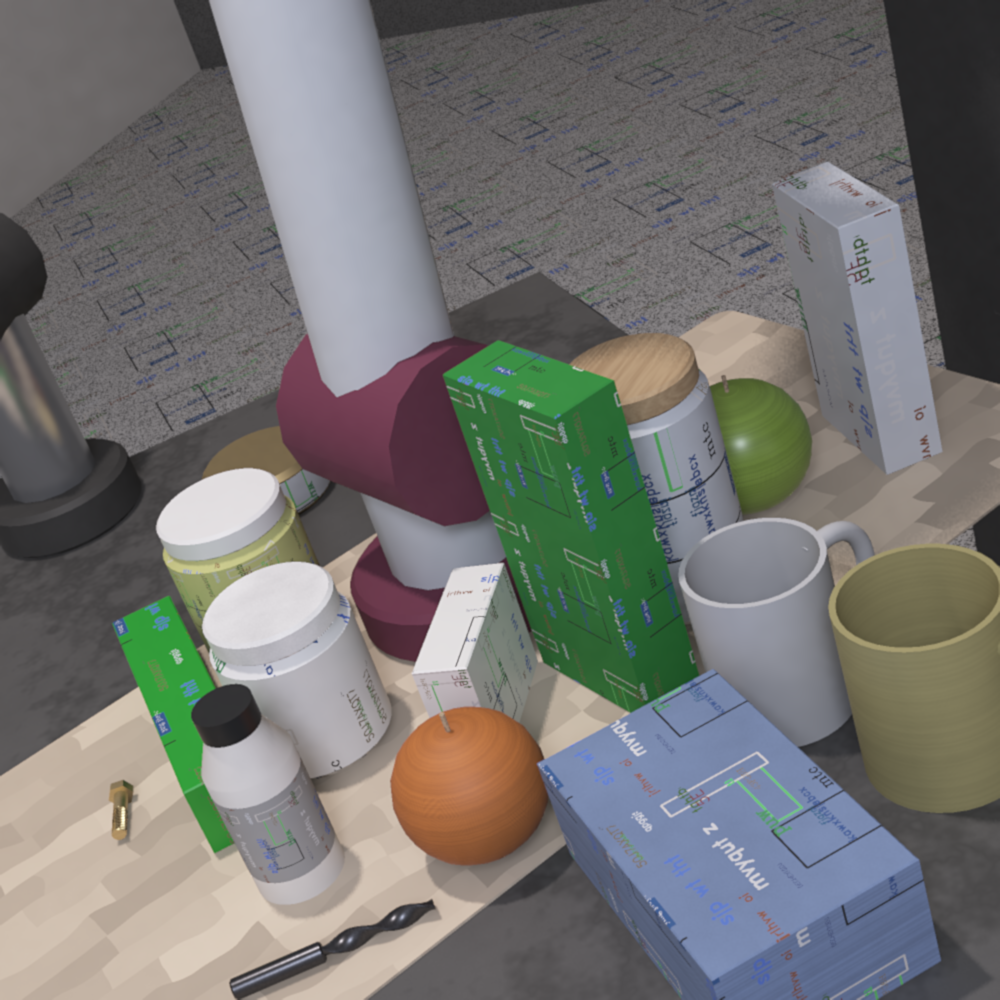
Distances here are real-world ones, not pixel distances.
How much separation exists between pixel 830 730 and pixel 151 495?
23.67 inches

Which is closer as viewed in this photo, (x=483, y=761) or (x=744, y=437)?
(x=483, y=761)

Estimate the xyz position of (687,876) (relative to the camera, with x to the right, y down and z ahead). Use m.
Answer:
(0.075, 0.151, 0.669)

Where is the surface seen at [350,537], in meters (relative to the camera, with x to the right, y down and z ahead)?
(-0.098, 0.024, 1.087)

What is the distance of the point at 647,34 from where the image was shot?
378.7 cm

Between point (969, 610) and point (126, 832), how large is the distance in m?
0.450

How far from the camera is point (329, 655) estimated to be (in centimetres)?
84.9

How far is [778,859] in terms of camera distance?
66.2cm

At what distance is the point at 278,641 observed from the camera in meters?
0.834

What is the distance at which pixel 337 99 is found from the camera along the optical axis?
0.804 metres

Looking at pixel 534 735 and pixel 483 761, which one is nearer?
pixel 483 761

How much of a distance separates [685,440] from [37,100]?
3.621 metres

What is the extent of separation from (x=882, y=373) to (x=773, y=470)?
82 mm

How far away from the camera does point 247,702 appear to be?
2.519 ft

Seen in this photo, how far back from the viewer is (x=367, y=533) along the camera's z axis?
108.5cm

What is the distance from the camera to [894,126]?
294.2 cm

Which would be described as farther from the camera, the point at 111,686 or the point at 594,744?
the point at 111,686
